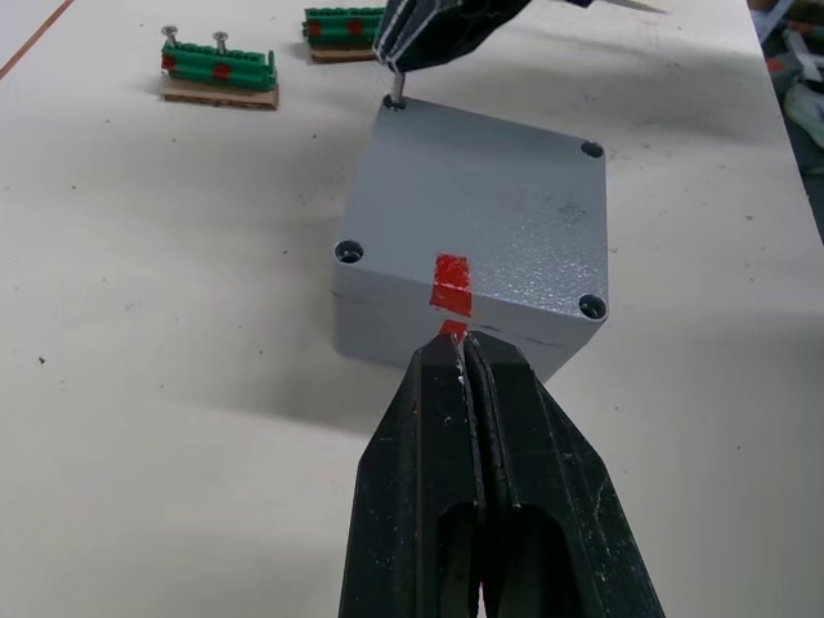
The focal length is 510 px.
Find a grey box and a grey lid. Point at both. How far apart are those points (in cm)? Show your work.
Grey box: pixel (388, 328), depth ~ 15.3 cm
Grey lid: pixel (496, 207), depth ~ 14.6 cm
Difference across the image ~ 4.7 cm
Depth difference = 15.3 - 14.6 = 0.7 cm
Distance = sqrt(difference across the image**2 + depth difference**2) = sqrt(4.7**2 + 0.7**2) = 4.8 cm
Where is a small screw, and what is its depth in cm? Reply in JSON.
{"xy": [397, 90], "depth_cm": 15.8}
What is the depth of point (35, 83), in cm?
22.1
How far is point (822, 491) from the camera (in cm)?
17.4
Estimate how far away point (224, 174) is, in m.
0.21
